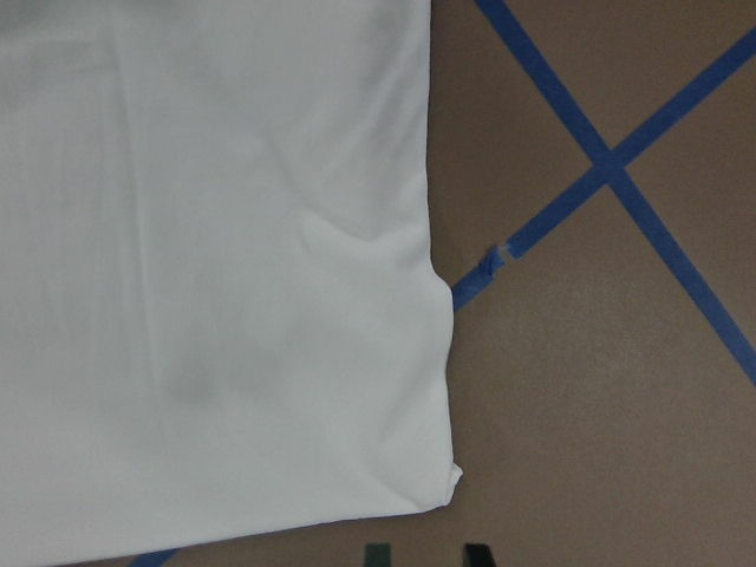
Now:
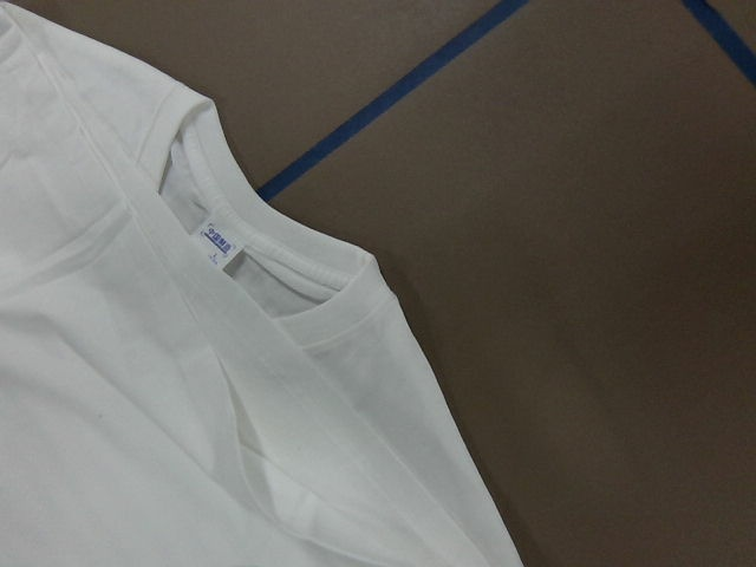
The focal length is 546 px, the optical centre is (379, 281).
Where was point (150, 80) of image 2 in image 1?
out of view
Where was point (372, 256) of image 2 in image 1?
out of view
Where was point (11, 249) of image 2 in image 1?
out of view
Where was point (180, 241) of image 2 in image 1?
out of view
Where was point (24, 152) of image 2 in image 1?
out of view
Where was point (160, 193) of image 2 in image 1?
out of view
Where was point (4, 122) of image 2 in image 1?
out of view
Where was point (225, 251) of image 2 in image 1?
out of view
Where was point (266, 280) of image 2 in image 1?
out of view
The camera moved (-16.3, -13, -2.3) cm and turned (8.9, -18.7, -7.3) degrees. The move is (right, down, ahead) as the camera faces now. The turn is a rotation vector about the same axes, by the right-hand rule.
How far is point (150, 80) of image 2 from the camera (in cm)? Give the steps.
Match in image 1: out of view, so can't triangulate
Depth by eye ≈ 35.3 cm
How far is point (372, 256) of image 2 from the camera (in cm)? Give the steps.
Match in image 1: out of view, so can't triangulate
Depth by eye ≈ 31.0 cm
